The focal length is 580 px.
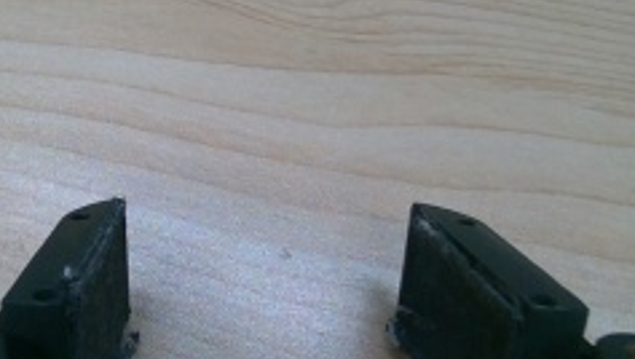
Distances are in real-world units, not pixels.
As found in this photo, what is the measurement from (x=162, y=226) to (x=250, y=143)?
0.028 metres

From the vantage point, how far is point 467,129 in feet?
0.452

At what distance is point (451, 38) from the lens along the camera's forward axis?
6.08 inches

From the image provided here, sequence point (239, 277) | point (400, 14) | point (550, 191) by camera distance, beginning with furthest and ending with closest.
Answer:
point (400, 14) → point (550, 191) → point (239, 277)

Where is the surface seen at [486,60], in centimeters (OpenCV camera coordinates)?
(4.0, -2.8, 15.2)

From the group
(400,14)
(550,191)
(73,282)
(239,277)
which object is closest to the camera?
(73,282)

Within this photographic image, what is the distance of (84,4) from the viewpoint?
0.477 feet

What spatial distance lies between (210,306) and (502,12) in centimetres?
11.0

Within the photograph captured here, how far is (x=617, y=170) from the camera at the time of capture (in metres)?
0.137

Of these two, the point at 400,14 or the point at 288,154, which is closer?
the point at 288,154

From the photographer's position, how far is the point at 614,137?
143 mm

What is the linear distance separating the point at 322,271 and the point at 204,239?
0.024m

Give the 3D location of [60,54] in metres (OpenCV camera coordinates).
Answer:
(-0.062, -0.030, 0.134)

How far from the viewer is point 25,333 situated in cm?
5.7

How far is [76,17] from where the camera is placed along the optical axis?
0.467ft

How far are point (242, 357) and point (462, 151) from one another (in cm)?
6.7

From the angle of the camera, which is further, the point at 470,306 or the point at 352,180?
the point at 352,180

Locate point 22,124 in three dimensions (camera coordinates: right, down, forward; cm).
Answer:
(-6.5, -1.2, 12.1)

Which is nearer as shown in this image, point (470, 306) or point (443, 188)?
point (470, 306)

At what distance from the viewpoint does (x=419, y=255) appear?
9.0 cm

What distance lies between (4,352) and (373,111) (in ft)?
0.327

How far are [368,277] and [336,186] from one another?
21mm

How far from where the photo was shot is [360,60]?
0.480 ft
